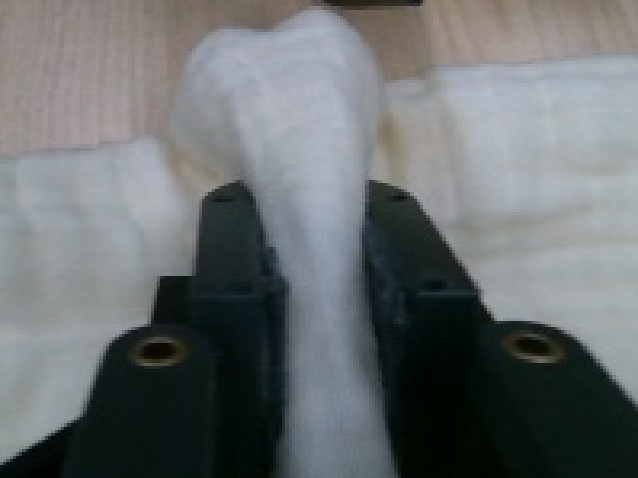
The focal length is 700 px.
pixel (x=444, y=8) or pixel (x=232, y=396) in front: pixel (x=232, y=396)
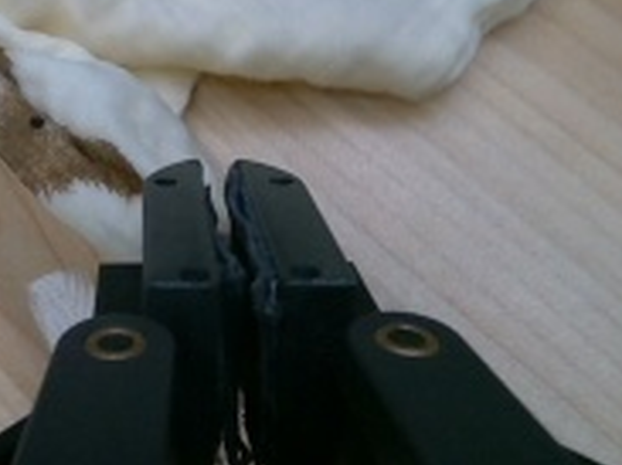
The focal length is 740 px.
pixel (x=426, y=144) or pixel (x=141, y=127) in front: pixel (x=141, y=127)
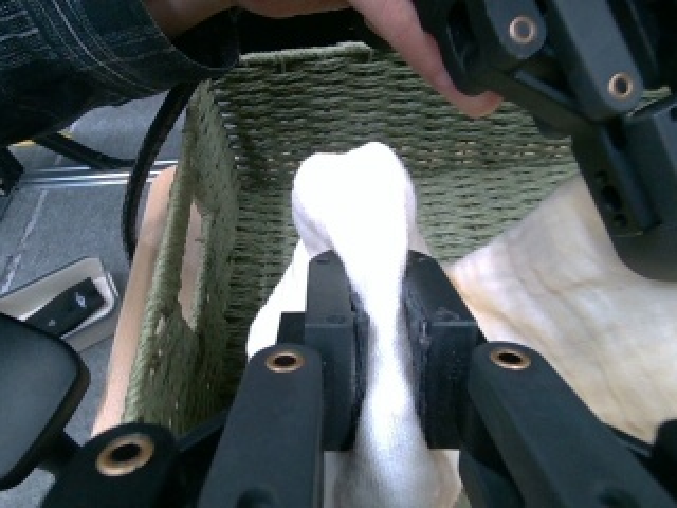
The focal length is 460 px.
pixel (x=348, y=92) or pixel (x=39, y=382) in front: pixel (x=39, y=382)
